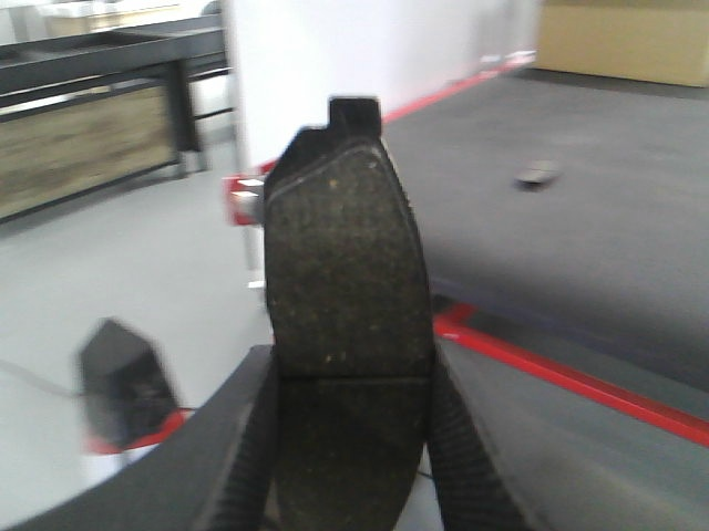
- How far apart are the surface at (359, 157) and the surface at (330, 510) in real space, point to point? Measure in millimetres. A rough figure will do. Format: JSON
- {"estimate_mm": 77}
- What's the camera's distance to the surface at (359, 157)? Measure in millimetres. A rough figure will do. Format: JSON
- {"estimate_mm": 111}
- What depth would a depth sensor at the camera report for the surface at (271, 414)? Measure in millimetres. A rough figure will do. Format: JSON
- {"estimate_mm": 105}
